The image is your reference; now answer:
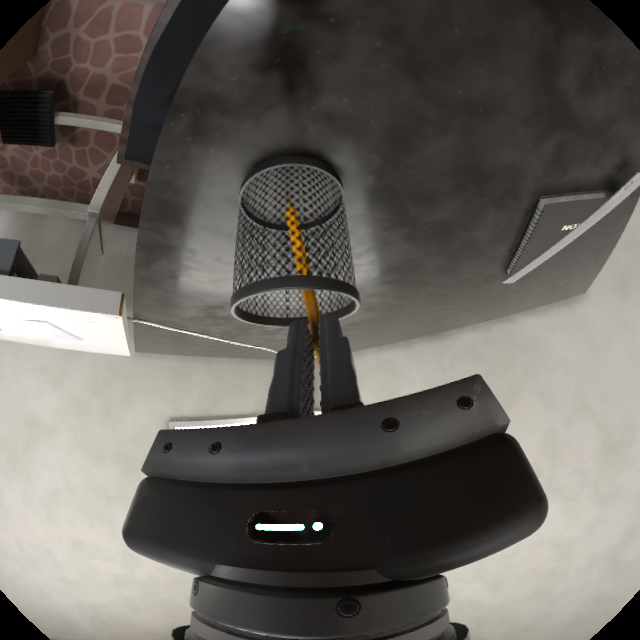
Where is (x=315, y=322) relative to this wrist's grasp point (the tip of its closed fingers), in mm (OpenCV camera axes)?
(-1, -4, 0)

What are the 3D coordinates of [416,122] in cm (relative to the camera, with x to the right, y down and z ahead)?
(6.0, -12.3, 11.5)

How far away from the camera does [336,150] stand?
0.141 metres

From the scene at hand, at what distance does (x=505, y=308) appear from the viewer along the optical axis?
0.605m

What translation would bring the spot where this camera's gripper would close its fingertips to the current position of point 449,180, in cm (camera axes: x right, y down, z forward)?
(10.7, -11.9, 1.0)

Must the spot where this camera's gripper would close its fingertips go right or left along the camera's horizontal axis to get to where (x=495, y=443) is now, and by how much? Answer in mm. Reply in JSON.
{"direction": "right", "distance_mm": 42}

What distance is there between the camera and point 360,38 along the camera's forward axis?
6.4 centimetres

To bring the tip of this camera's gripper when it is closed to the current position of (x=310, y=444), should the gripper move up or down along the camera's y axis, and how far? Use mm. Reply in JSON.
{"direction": "down", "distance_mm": 26}

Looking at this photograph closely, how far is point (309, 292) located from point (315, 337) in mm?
28

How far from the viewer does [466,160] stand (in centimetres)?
14.0

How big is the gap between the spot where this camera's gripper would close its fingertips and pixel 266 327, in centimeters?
47.8

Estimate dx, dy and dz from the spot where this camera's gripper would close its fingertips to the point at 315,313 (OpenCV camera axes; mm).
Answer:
(-1, -10, 1)

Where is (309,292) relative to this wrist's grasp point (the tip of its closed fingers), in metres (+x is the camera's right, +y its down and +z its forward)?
(-0.004, -0.023, 0.003)

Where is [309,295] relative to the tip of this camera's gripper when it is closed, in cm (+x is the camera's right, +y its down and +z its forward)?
(-0.4, -2.1, 0.3)

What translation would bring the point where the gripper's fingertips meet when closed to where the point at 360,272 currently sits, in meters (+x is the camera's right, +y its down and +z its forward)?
(0.058, -0.071, 0.185)

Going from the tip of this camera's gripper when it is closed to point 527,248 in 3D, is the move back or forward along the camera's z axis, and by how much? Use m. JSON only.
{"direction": "forward", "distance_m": 0.088}

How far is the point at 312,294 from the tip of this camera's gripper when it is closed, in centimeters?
2.2

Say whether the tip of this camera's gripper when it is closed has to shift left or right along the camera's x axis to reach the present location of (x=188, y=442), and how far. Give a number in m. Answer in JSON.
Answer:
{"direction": "left", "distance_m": 0.040}
